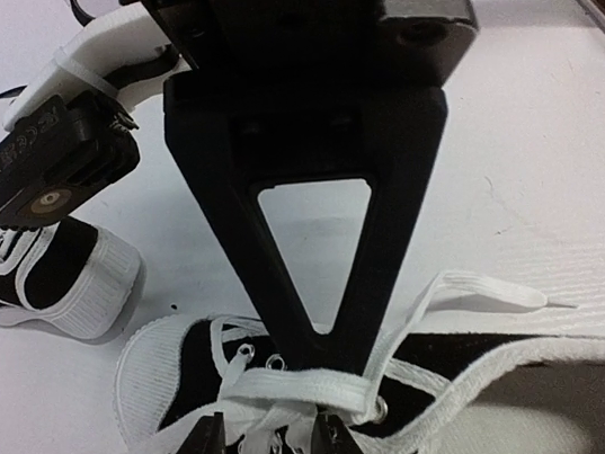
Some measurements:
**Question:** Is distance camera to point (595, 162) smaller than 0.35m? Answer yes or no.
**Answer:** Yes

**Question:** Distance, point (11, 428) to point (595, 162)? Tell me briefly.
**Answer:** Around 0.447m, point to point.

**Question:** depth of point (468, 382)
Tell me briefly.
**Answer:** 0.085m from the camera.

